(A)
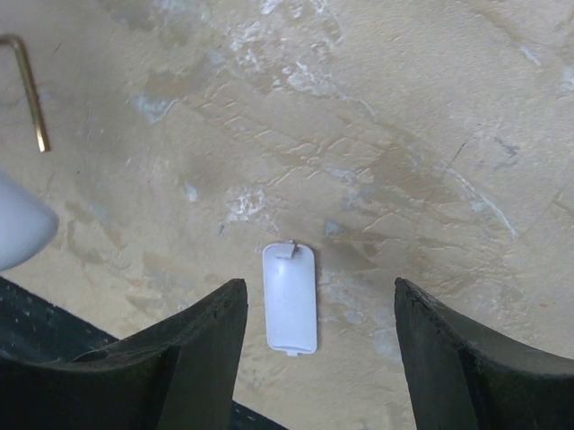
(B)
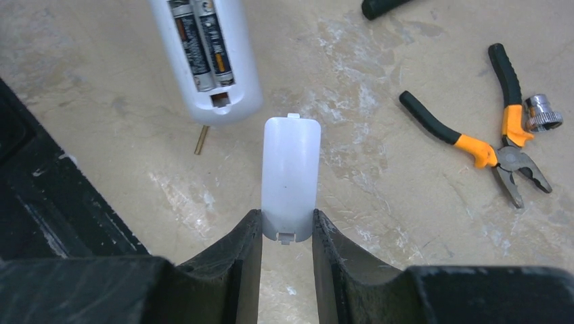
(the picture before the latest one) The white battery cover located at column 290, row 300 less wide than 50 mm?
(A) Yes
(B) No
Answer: (A) Yes
